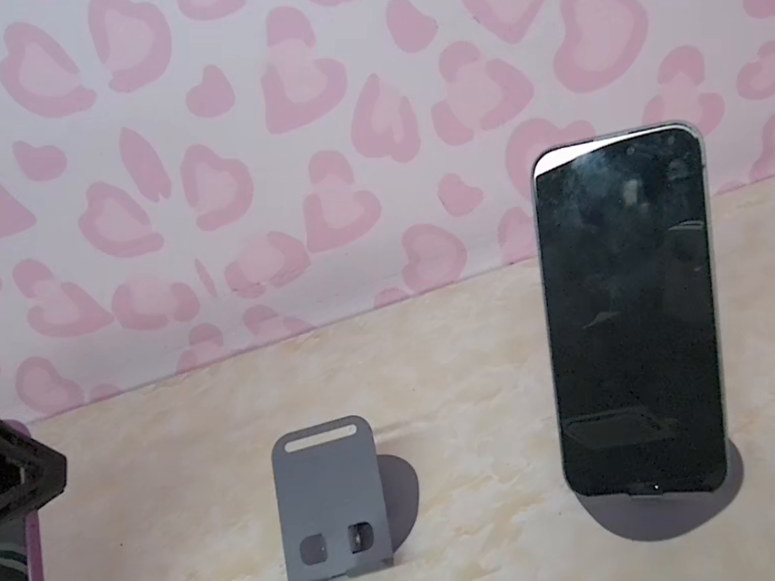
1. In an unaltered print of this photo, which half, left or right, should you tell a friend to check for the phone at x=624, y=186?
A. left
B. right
B
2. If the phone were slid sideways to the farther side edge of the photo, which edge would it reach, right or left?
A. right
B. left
B
